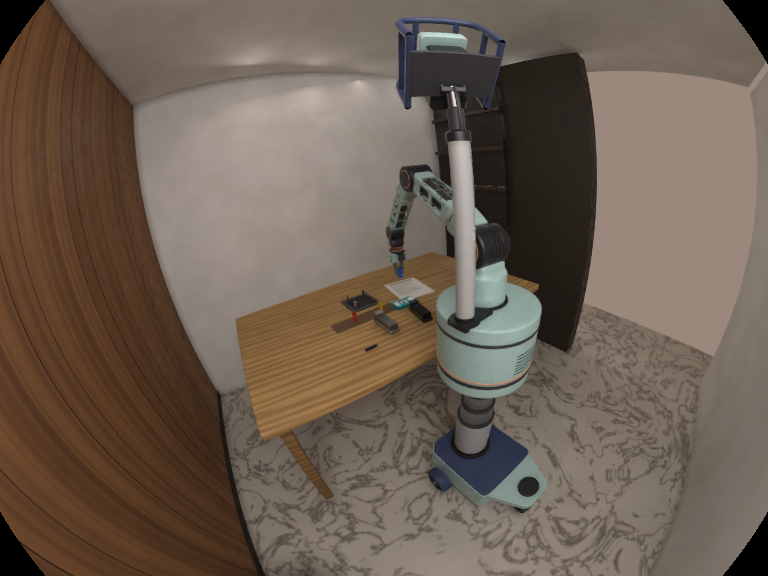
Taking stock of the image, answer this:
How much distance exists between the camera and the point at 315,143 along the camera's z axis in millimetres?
1753

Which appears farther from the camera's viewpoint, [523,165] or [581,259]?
[523,165]

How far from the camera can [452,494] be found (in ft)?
3.45

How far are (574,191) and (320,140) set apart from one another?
73.66 inches

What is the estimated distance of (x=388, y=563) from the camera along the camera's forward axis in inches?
29.25

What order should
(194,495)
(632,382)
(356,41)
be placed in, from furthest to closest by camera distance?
(632,382) > (356,41) > (194,495)

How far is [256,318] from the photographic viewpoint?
1.54 metres

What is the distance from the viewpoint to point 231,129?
139.4 centimetres

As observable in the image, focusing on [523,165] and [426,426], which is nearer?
[426,426]

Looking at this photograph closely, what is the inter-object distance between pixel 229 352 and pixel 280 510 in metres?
1.26

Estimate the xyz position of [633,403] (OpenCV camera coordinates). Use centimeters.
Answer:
(176.1, 81.5, 117.6)

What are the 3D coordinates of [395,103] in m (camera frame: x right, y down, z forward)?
(0.101, -1.624, 1.972)

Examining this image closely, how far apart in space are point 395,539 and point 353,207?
2.22 metres

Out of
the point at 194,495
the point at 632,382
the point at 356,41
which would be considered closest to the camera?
the point at 194,495

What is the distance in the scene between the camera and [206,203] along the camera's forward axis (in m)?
1.47

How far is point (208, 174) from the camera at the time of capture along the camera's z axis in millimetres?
1415

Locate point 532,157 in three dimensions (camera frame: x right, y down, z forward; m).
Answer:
(1.102, -0.968, 1.613)

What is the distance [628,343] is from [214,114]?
3.82 m

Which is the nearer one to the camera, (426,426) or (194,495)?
(194,495)

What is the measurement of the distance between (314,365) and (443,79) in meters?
1.09

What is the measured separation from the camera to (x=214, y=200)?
1.50 metres

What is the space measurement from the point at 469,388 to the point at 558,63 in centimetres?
207.8

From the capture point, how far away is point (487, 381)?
2.362ft
